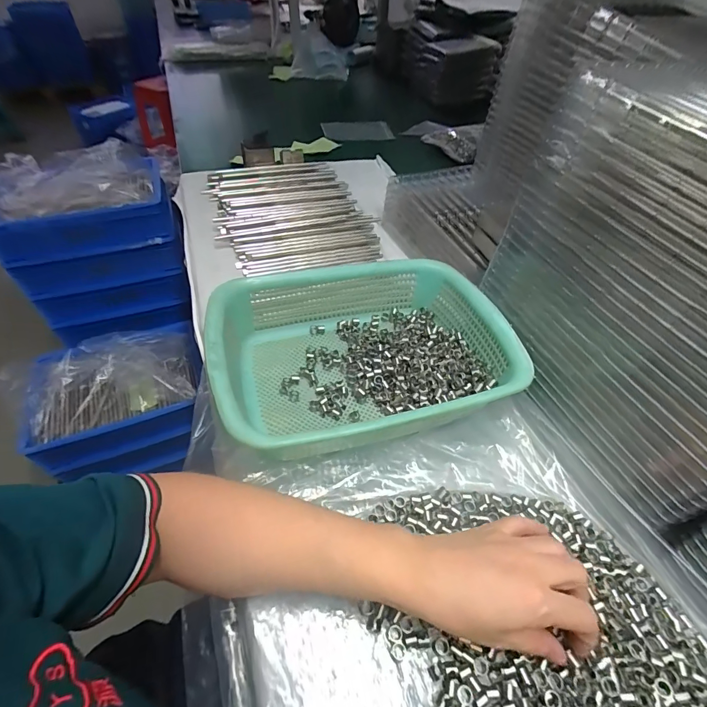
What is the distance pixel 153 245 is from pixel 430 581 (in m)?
1.04

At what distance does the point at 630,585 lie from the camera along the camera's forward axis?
30.3 cm

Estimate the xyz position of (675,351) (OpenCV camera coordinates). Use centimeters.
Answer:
(22.9, -0.1, 27.2)

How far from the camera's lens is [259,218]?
0.62 meters

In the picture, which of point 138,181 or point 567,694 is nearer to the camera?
point 567,694

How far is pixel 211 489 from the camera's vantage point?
29.7 centimetres

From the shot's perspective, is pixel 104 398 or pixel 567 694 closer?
pixel 567 694

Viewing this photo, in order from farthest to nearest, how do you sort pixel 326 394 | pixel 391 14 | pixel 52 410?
pixel 391 14 > pixel 52 410 > pixel 326 394

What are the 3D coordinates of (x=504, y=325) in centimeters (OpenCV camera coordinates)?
(15.7, -2.9, 39.9)

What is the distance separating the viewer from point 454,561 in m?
0.25

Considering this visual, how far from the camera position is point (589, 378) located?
1.116ft

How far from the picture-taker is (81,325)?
1089mm

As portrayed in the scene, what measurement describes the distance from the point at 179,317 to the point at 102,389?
0.32 metres

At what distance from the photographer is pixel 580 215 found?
1.017 feet

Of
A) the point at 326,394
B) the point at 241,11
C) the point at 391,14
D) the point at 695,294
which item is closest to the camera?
the point at 695,294

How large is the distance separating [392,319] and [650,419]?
28.6cm

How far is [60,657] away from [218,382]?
0.18m

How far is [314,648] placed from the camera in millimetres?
270

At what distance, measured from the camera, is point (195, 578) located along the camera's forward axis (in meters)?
0.27

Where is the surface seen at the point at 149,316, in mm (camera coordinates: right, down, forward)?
(-606, -109, 1144)

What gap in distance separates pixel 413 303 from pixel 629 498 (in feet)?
1.00

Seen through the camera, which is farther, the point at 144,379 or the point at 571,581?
the point at 144,379

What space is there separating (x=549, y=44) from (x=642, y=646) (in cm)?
62.5
